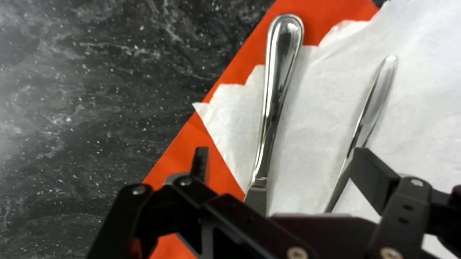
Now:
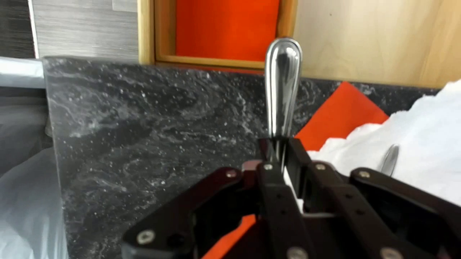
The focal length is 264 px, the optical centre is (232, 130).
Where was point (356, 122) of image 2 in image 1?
[334, 18]
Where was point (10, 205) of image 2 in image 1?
out of view
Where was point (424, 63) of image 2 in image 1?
out of view
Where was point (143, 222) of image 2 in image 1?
on the gripper
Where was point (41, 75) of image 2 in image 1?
out of view
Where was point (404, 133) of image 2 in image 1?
[405, 38]
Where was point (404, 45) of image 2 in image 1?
out of view
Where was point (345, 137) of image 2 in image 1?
[317, 43]
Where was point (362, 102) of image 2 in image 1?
out of view
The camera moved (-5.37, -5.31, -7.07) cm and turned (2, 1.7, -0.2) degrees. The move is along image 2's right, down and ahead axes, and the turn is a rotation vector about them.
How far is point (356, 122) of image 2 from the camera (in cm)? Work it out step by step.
In image 1: (334, 18)
Lens distortion: small
With the camera's turn undone = (334, 18) rotated by (-2, -1.7, 0.2) degrees = (324, 30)
Disparity in y = 30 - 122 = -92 px
Pixels from centre = 30 - 130 = -100 px
Depth = (focal length * move down - pixels from centre * move ahead) / disparity = (264 * (-5.31) - (-100) * (-7.07)) / (-92) = (-1401.84 - 707) / (-92) = -2108.84 / (-92) = 22.9 cm
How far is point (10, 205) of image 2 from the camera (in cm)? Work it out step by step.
In image 1: out of view, so can't triangulate
Estimated depth ≈ 53.6 cm
